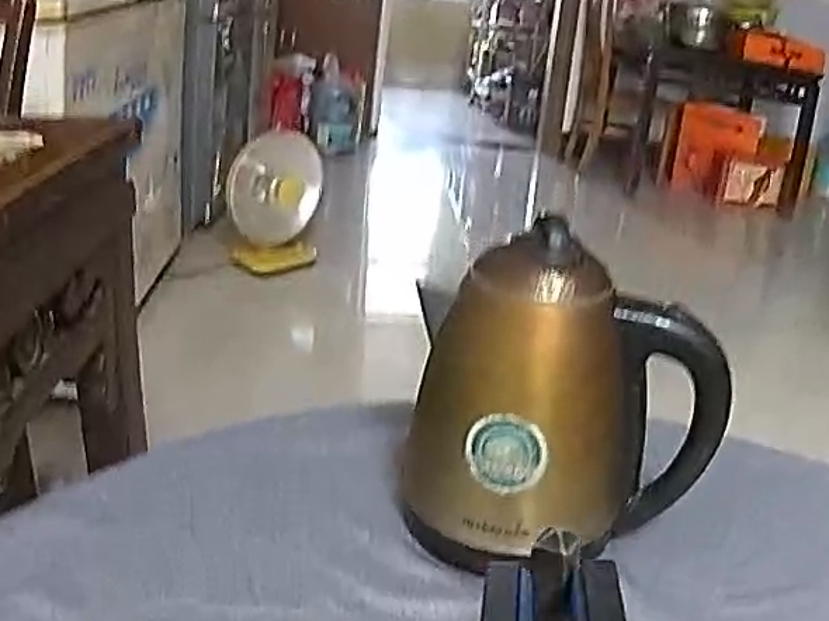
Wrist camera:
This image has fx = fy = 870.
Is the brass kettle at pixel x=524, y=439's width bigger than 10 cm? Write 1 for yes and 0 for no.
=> 1
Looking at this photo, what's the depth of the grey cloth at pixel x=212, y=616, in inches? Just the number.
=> 19.6
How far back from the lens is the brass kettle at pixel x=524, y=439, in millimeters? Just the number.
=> 535
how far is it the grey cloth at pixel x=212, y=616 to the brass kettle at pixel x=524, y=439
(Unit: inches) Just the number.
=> 8.9
